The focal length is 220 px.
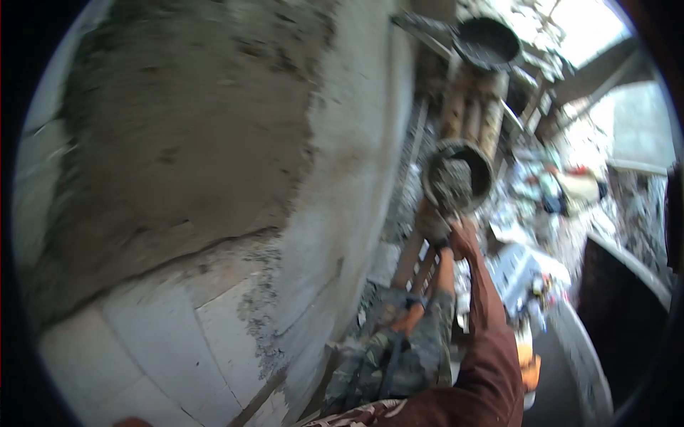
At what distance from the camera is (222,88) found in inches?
10.39

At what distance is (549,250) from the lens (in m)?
1.960

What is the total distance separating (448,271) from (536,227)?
2.327 metres

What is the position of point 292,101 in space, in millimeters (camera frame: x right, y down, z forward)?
(-132, -278, 462)

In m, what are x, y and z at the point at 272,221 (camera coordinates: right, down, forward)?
(-0.196, 0.010, 0.552)

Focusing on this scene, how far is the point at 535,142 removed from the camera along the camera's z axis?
1683 millimetres

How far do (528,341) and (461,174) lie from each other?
2.780 meters

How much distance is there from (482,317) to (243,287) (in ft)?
1.943

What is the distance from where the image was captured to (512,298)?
1669 millimetres

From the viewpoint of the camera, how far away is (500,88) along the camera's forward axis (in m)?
0.612

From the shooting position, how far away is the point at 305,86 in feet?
1.578

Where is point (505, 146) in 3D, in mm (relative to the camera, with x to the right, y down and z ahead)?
(1820, -816, 1947)

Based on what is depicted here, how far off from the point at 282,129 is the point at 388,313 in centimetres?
109.1

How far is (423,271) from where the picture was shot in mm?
1035

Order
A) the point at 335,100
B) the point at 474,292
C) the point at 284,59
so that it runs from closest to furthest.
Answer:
1. the point at 284,59
2. the point at 474,292
3. the point at 335,100

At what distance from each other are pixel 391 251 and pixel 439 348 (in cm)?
230.9

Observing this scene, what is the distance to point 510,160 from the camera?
195.3cm

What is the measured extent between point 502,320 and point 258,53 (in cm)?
70.6

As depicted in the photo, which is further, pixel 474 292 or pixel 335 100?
pixel 335 100

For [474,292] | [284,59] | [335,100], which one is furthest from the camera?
[335,100]

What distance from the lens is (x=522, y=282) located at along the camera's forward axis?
1.557 meters

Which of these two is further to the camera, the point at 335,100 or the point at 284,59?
the point at 335,100
